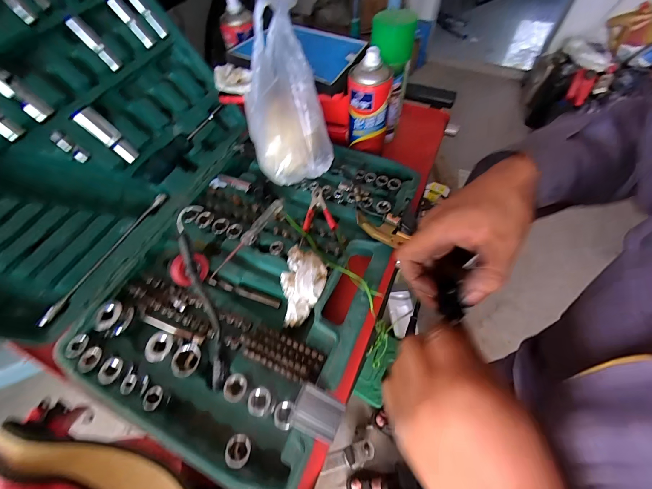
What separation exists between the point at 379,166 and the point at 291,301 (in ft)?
0.899

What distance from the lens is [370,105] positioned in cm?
42.6

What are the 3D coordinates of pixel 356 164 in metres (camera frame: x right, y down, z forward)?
(0.051, -0.134, 0.483)

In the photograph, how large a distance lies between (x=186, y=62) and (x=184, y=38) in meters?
0.033

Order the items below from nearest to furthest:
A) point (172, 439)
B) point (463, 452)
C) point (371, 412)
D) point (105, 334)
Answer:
point (463, 452), point (172, 439), point (105, 334), point (371, 412)

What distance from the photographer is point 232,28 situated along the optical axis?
51.6 cm

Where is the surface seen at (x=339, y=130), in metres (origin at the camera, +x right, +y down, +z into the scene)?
(0.025, -0.205, 0.517)

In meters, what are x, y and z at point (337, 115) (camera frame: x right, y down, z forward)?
(0.019, -0.220, 0.491)

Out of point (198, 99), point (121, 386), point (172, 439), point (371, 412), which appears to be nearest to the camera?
point (172, 439)

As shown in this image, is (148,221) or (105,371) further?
(148,221)

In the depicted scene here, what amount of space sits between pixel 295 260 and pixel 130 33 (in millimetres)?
412

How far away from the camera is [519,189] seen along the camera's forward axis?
234 millimetres

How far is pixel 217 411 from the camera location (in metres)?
0.321

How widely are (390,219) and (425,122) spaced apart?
0.301 meters

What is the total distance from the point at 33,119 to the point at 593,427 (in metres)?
0.588

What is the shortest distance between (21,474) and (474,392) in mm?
400

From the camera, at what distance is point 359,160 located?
48.5 centimetres

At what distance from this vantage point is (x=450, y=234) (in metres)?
0.232

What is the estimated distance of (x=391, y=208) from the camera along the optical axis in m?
0.428

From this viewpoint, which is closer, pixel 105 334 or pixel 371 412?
pixel 105 334

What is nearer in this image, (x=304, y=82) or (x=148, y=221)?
(x=304, y=82)

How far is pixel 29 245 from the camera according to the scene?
0.345m

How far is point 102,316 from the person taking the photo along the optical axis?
35.7cm
